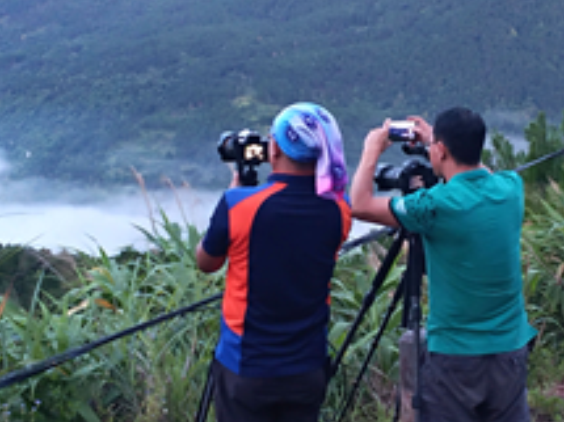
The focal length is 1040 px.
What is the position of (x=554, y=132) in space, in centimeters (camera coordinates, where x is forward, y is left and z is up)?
(1731, -462, 133)

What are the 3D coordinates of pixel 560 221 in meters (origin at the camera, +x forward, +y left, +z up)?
(7.99, -2.17, -0.08)

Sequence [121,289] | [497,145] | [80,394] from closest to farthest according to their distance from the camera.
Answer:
1. [80,394]
2. [121,289]
3. [497,145]

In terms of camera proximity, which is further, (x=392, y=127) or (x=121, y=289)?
(x=121, y=289)

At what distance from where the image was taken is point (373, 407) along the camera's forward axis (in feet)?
19.5

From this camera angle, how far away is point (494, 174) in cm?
376

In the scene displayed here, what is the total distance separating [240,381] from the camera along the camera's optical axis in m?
3.51

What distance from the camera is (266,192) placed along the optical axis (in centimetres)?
344

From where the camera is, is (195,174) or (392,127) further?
(195,174)

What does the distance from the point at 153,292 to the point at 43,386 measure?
1467 millimetres

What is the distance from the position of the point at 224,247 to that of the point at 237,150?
35cm

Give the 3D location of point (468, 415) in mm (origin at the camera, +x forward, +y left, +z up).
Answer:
(3816, -692, -759)

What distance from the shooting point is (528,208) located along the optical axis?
8733mm

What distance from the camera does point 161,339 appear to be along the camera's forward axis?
564 cm

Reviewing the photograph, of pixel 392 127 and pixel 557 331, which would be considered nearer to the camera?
pixel 392 127

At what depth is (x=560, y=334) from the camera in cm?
741

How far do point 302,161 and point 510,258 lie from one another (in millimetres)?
890

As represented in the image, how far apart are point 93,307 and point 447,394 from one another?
2.95 metres

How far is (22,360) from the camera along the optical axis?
5.39 metres

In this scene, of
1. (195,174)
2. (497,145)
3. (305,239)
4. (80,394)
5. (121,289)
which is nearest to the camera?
(305,239)

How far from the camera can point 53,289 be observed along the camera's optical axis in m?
7.15

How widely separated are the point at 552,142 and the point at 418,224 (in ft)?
44.4

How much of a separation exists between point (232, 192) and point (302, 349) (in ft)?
1.92
